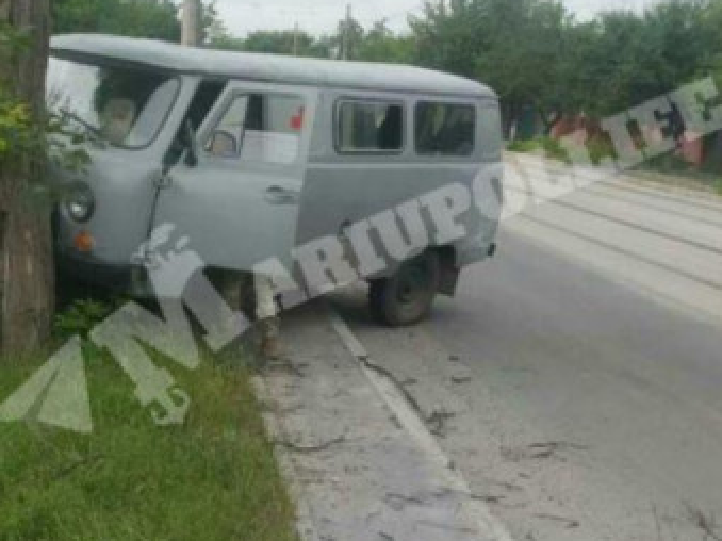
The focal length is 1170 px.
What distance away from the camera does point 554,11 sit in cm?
4998

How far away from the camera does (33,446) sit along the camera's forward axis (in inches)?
206

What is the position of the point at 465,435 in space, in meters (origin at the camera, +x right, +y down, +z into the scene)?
(0.61, 0.97, 6.87)

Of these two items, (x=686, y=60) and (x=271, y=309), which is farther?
(x=686, y=60)

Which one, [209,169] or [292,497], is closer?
[292,497]

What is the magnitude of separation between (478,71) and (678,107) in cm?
1399

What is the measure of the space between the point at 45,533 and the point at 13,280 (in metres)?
2.74

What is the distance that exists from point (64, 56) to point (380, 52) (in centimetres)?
6095

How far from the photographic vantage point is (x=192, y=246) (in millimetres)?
7713

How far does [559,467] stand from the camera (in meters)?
6.35

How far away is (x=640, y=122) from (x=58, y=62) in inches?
1325

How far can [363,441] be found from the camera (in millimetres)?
6539

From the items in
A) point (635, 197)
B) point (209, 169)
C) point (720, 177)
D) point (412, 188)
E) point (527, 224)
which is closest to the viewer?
point (209, 169)

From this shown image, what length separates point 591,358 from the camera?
902 cm

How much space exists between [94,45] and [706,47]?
33851 millimetres

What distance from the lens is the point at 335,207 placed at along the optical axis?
343 inches

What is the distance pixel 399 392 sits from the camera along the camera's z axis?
770 cm

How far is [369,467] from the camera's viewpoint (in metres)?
6.11

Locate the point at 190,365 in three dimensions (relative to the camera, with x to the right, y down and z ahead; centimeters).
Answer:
(-104, 58, 715)

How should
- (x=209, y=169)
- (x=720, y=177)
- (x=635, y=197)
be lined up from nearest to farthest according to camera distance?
(x=209, y=169) < (x=635, y=197) < (x=720, y=177)

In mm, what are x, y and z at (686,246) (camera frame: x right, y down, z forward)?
(4628, -350, 16559)

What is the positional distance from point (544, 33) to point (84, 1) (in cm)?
2967
